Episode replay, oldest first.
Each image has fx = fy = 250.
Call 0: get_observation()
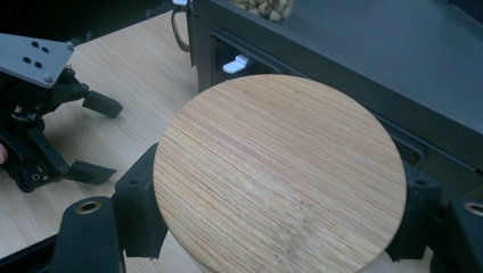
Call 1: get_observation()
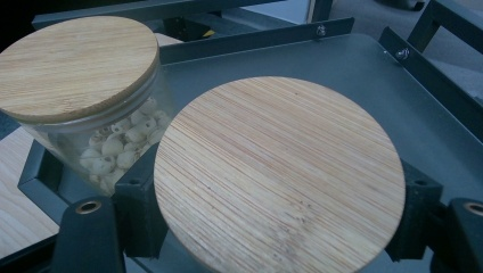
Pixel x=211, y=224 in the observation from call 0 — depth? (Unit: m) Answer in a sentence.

I'd estimate 0.061 m.

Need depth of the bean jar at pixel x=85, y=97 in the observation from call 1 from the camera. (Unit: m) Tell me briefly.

About 0.089 m.

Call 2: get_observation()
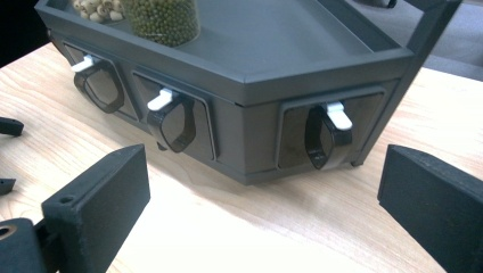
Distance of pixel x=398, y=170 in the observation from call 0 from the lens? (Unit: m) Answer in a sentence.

It's about 0.067 m away.

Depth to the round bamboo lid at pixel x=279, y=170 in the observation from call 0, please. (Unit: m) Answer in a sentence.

That's 0.068 m.

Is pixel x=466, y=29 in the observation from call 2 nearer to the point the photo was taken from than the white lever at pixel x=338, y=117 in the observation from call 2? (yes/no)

No

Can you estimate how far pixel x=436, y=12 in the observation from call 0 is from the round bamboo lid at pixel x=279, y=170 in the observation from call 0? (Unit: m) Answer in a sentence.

It's about 0.297 m.

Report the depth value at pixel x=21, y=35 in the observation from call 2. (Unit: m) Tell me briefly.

Roughly 1.257 m from the viewpoint.

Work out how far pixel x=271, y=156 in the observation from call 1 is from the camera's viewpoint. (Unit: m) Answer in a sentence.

It's roughly 0.070 m from the lens.

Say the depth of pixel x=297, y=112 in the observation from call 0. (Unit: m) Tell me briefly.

Maybe 0.079 m.

